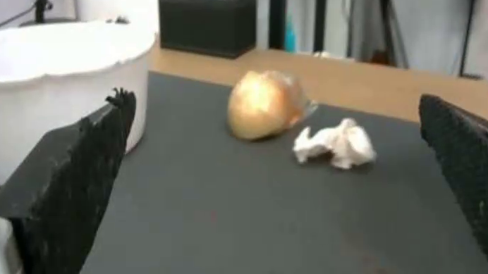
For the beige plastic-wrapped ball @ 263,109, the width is 8.9 cm.
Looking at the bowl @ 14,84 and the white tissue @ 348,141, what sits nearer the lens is the bowl.
